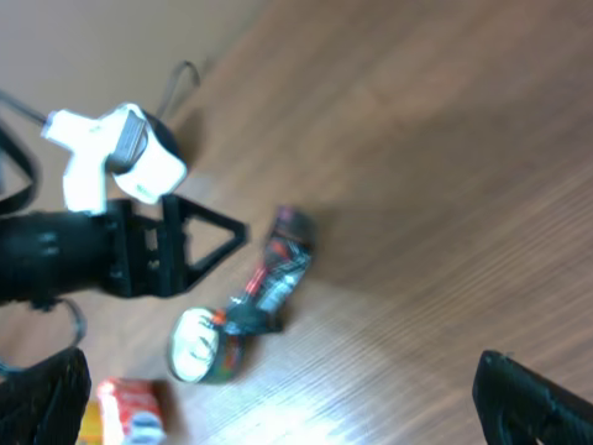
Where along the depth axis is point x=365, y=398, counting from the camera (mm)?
roughly 289 mm
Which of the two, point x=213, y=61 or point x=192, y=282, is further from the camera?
point x=213, y=61
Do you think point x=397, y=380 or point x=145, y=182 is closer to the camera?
point x=397, y=380
